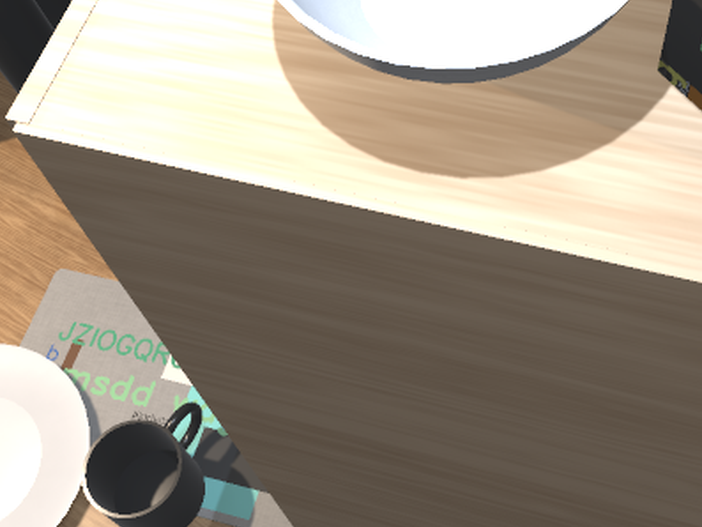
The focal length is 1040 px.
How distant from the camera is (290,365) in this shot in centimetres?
44.8

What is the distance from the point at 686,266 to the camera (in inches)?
11.05

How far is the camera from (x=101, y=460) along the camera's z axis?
0.92 meters

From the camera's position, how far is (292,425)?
0.53m
